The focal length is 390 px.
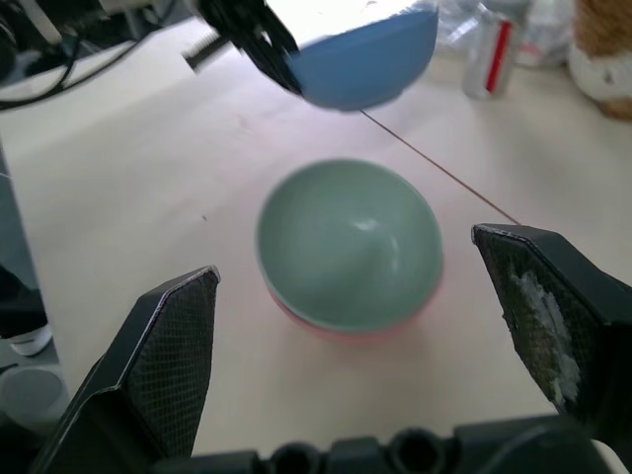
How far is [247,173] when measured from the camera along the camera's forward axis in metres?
0.424

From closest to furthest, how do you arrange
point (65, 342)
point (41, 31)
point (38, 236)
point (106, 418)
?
1. point (106, 418)
2. point (41, 31)
3. point (65, 342)
4. point (38, 236)

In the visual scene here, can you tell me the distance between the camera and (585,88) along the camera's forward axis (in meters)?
0.424

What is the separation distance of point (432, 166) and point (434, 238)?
0.157 m

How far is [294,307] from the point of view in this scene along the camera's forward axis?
262mm

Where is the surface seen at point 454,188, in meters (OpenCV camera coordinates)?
(0.139, -0.047, 0.376)

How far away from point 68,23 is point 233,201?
19.5 centimetres

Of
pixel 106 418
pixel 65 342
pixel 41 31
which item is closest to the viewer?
pixel 106 418

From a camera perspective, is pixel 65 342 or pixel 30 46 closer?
pixel 30 46

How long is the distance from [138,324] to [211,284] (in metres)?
0.031

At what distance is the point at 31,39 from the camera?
0.256 metres

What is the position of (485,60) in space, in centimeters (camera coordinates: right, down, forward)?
(19.9, -20.2, 44.0)

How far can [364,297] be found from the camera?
0.276 meters

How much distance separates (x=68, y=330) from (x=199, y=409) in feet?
1.006

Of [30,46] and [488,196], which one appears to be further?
[488,196]

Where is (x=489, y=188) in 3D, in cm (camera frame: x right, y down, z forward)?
(17.1, -4.7, 37.0)

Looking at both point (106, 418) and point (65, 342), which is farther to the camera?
point (65, 342)

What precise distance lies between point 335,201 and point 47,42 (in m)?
0.226

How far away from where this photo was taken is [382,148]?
428 millimetres

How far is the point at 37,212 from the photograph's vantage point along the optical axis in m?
0.415

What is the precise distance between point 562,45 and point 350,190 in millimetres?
393

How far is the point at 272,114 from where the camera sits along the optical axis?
1.611 feet

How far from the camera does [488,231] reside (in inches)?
3.68
